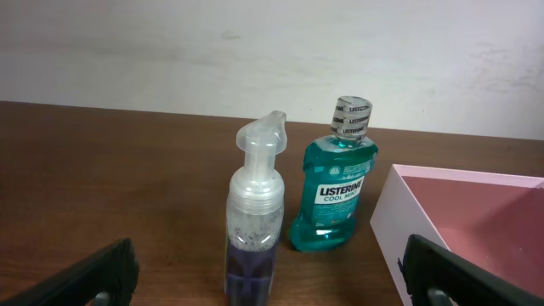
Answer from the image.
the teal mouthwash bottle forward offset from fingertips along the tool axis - 15.2 cm.
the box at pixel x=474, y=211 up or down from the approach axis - Down.
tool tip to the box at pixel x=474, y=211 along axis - 21.4 cm.
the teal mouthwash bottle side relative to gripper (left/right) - Right.
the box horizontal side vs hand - Right.
